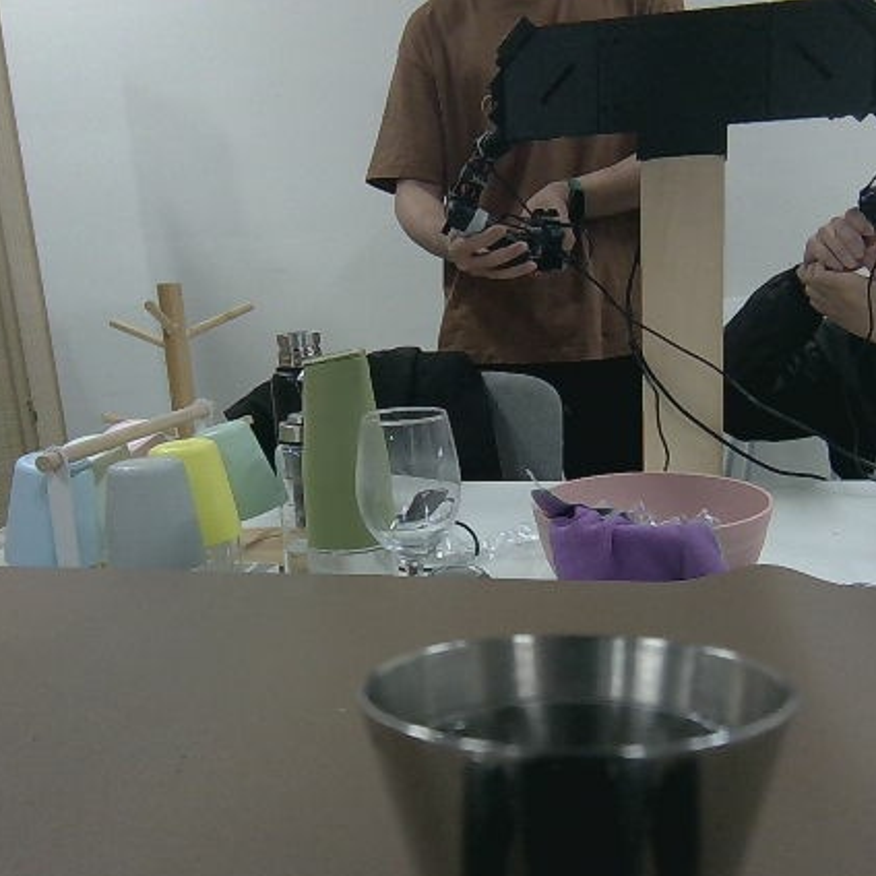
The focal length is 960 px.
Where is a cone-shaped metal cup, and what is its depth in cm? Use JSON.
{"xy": [575, 777], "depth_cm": 19.2}
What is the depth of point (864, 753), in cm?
38.0
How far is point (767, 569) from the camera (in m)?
0.56
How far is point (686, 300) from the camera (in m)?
1.11
